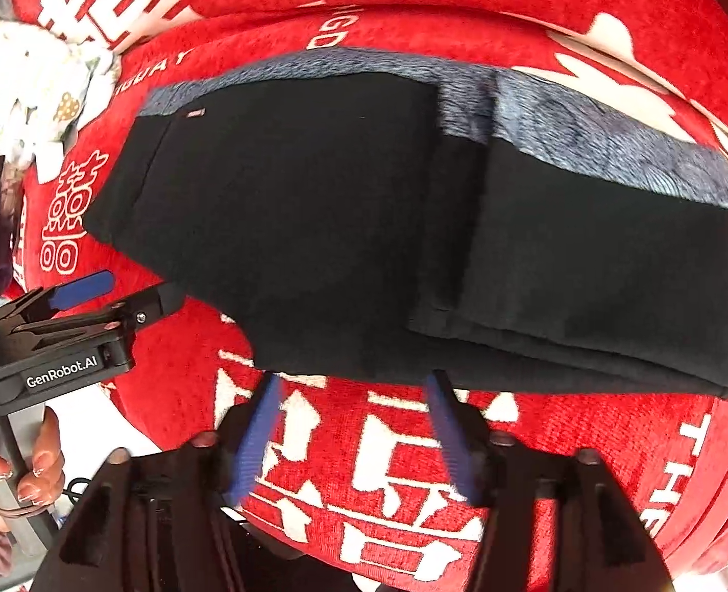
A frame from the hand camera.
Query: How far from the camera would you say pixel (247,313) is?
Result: 17.2 cm.
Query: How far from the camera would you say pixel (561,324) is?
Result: 11.6 cm.
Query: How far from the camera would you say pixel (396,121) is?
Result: 15.7 cm.
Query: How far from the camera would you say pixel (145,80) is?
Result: 26.6 cm.
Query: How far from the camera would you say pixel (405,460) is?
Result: 16.1 cm.
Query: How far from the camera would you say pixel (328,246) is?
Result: 16.3 cm.
